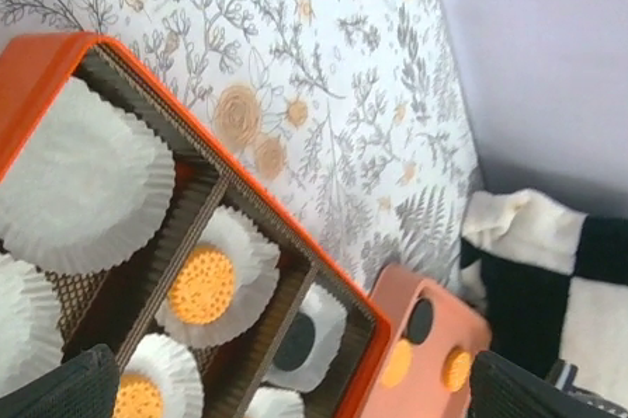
**To pan the camera from the cookie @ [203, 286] toward the white paper liner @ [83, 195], which way should it not turn, left or right?
A: right B: left**
A

**If I stand where the camera is, which way do I move my hand to go from the white paper liner to the cookie, left or right?
A: right B: left**
A

**If a loop walks image rows from top to bottom, which of the cookie or the white paper liner does it hit first?
A: the cookie B: the white paper liner**
B

